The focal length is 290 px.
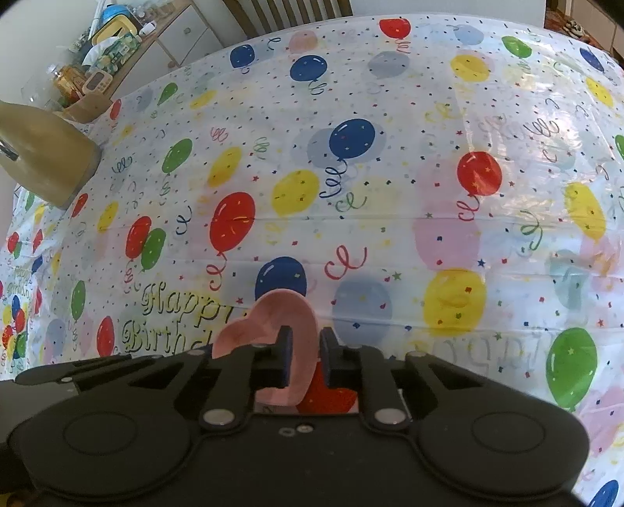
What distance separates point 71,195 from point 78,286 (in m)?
0.192

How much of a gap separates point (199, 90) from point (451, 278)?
392 mm

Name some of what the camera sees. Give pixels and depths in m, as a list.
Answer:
- cluttered sideboard (116, 51): 0.510 m

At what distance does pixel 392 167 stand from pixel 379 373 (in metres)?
0.171

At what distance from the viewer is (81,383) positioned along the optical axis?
0.363ft

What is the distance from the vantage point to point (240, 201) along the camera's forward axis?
241 mm

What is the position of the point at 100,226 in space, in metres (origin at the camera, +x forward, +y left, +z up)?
(0.318, 0.278, 0.053)

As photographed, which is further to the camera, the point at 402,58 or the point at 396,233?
the point at 402,58

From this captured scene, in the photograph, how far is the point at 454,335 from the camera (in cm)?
15.7

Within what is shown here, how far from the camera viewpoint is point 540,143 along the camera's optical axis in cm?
16.8

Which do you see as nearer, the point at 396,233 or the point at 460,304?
the point at 460,304

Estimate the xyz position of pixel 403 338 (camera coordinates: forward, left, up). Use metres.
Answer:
(0.167, -0.060, -0.045)

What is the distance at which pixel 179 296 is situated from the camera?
0.764ft

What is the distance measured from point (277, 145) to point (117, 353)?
25.9 cm

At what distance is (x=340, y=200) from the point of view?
211 millimetres

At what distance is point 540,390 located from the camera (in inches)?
4.89

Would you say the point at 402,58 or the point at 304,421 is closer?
the point at 304,421

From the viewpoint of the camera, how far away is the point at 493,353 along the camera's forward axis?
144 millimetres
